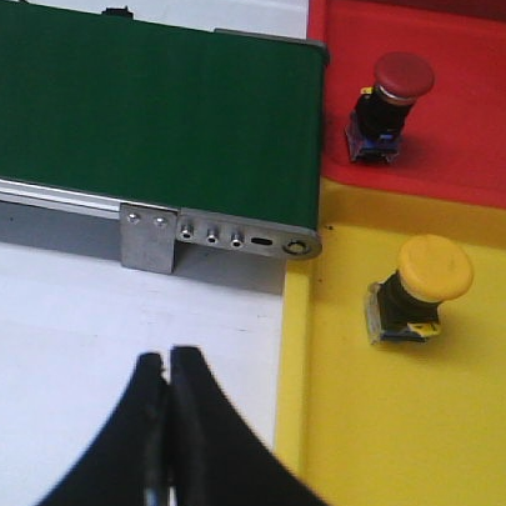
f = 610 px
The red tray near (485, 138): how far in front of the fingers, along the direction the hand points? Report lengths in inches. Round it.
14 inches forward.
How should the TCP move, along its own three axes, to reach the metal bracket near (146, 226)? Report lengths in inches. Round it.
Go 1 inch left, 2 inches down and 9 inches forward.
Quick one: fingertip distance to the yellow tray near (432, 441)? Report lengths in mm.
Around 283 millimetres to the yellow tray near (432, 441).
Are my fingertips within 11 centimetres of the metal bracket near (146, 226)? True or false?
false
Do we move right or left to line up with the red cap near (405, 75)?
right
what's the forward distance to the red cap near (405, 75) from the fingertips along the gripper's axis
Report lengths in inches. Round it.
About 12 inches, forward only.
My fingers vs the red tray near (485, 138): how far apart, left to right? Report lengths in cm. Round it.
Approximately 24 centimetres right.
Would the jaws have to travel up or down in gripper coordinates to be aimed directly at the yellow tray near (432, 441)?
For pointing at the yellow tray near (432, 441), the required vertical shift in the gripper frame is down.
